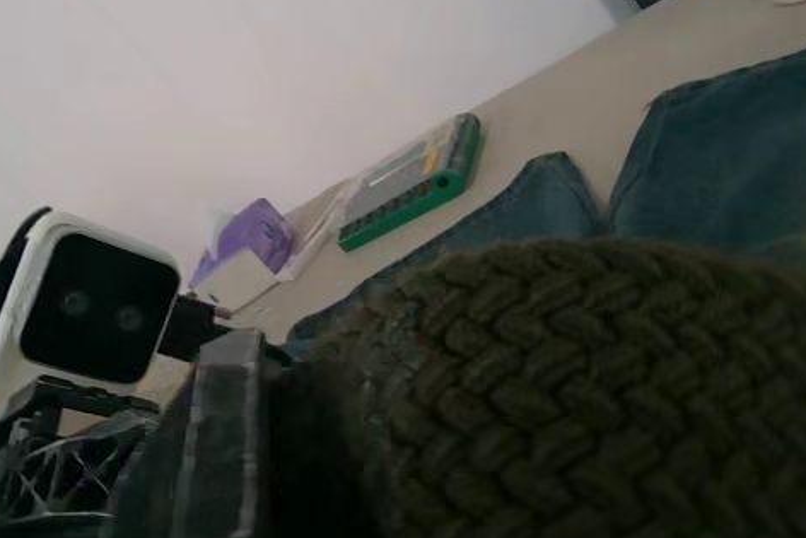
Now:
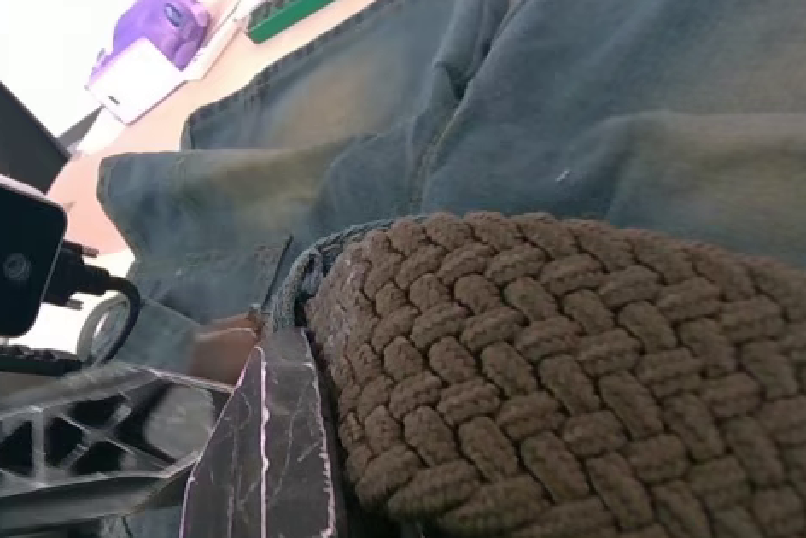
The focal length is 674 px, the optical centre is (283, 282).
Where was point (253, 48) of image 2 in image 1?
[344, 255]
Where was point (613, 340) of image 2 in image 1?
on the gripper
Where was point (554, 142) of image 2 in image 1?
hidden
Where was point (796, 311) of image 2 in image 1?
on the gripper
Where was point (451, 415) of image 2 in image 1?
on the gripper
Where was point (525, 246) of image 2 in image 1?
on the gripper
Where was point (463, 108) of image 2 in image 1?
hidden
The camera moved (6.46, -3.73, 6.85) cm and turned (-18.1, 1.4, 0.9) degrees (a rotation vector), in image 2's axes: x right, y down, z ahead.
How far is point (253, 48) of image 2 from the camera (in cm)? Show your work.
Same point in image 1: (344, 255)
Lens distortion: small
With the camera's turn undone = (344, 255) rotated by (18.1, -1.4, -0.9) degrees = (329, 31)
Shift in x = 329 - 253 = 76 px
Pixels from centre = 329 - 283 = 46 px
Depth = (focal length · move right - pixels from centre · move ahead) / shift = (674 · 6.46 - 46 · 6.85) / 76 = (4354.04 - 315.1) / 76 = 4038.94 / 76 = 53.1 cm
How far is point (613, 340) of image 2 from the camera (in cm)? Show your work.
Same point in image 1: it moves with the camera, so can't triangulate
Depth ≈ 6.2 cm
